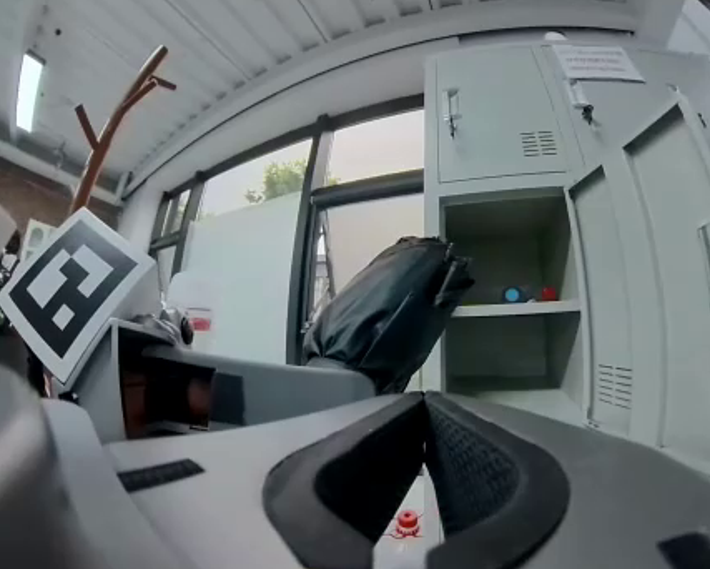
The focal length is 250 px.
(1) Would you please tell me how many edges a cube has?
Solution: A cube has 12 edges.
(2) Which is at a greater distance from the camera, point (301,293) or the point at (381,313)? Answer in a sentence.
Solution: Comparing the point at (381,313) and point (301,293), the more distant object is point (301,293).
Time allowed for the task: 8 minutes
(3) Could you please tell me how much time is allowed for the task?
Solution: The time allowed for the task is 8 minutes.
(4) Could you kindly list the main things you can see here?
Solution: I can see gripper fingers, pale lockers, a black-covered robot arm, a black-and-white square marker, a wooden branched stand, windows and a ceiling light.
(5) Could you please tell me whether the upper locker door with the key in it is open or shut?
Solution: It is shut.
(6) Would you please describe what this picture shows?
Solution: A wide-angle view from a robot's gripper shows a room with pale metal lockers, a dark-framed window, a wooden branched stand and another robot arm partly wrapped in black material.
